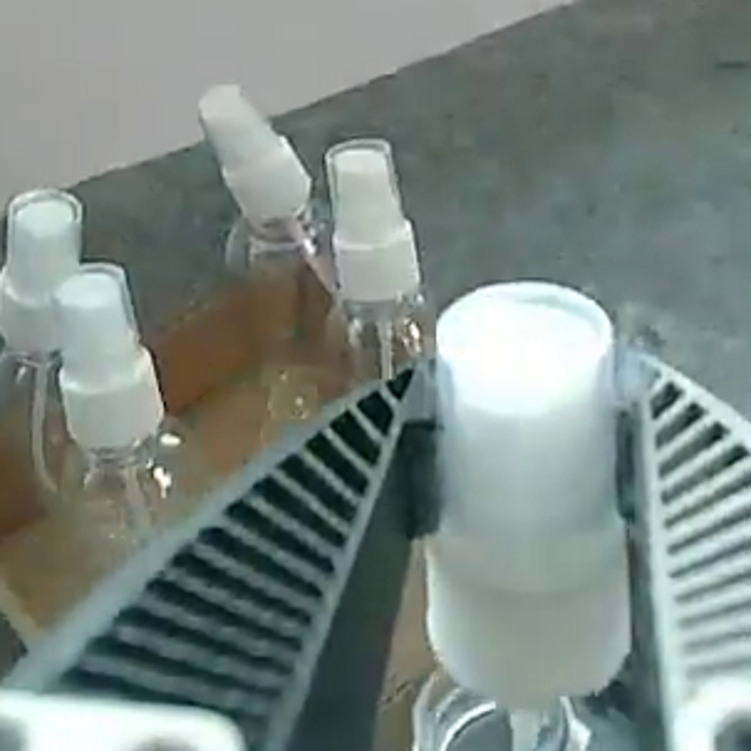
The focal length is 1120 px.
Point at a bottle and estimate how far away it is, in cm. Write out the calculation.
Pixel: (385, 320)
Edge pixels: (336, 268), (416, 248)
Size in pixels = √((416 − 336)² + (268 − 248)²) = 82 px
Physical size ≈ 2.3 cm
Distance from the camera = focal length × physical size / size in pixels = 1120 × 2.3 / 82 = 31.4 cm
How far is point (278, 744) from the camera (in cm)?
7.8
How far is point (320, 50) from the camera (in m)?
0.545
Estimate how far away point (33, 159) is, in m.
0.488
